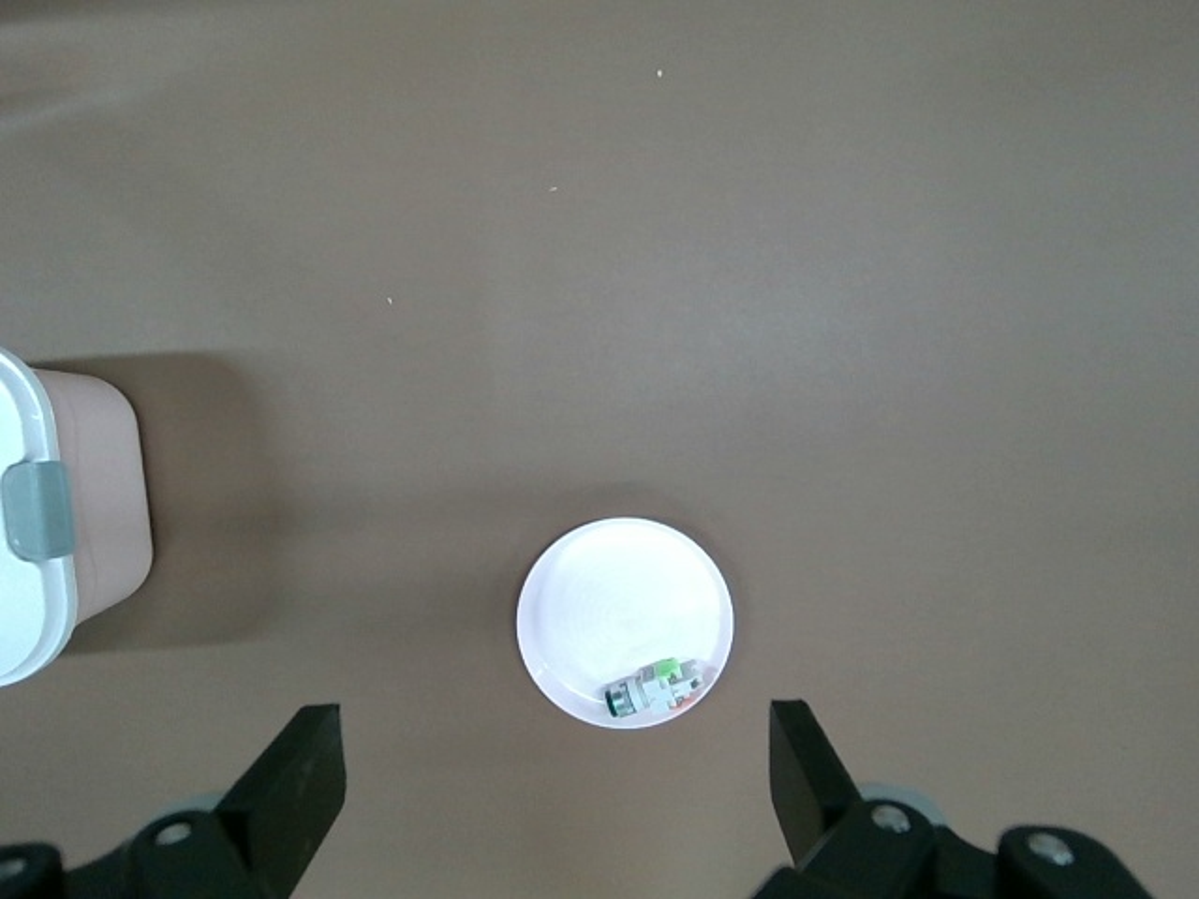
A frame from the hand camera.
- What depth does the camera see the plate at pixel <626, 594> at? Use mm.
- Looking through the camera, the plate at pixel <626, 594> is about 625 millimeters away.
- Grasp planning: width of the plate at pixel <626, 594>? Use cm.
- The true width of the plate at pixel <626, 594> is 18 centimeters.
